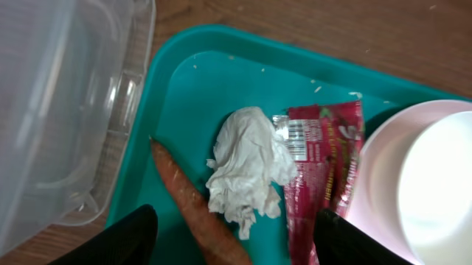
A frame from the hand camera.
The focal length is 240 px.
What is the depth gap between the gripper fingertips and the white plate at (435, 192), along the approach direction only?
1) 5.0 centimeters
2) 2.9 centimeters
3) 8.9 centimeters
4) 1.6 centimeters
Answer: 3
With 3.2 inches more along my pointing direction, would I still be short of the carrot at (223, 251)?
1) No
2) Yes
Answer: 1
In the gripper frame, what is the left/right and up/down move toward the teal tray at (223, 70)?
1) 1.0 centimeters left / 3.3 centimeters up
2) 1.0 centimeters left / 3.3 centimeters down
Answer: 1
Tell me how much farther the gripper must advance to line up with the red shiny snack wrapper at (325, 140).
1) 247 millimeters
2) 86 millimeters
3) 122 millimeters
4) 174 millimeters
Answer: 2
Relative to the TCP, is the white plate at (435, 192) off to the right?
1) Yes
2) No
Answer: 1
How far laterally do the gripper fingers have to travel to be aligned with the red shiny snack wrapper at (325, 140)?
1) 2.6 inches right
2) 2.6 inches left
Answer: 1
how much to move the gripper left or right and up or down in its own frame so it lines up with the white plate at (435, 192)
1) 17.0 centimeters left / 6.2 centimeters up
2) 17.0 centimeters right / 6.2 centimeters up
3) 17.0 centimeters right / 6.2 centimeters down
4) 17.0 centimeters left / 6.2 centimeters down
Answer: 3
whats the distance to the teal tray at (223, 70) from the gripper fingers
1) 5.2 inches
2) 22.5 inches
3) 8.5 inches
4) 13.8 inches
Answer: 1
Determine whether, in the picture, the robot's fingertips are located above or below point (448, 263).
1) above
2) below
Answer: 1
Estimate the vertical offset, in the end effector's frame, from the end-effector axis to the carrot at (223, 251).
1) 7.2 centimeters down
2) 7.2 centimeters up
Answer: 1
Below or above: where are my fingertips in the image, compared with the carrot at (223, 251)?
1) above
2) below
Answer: 1
